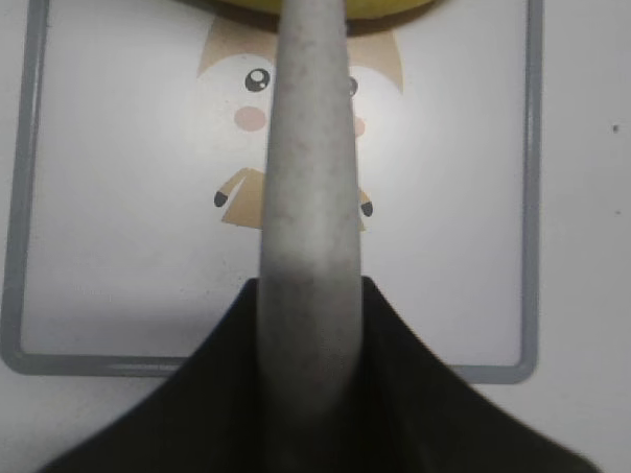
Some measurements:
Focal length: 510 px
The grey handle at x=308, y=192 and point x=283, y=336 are 0.023 m apart.
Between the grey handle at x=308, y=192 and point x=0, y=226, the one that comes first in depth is the grey handle at x=308, y=192.
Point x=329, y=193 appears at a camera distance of 0.082 m.
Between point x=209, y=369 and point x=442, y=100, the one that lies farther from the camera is point x=442, y=100.
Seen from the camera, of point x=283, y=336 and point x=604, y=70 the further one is point x=604, y=70.
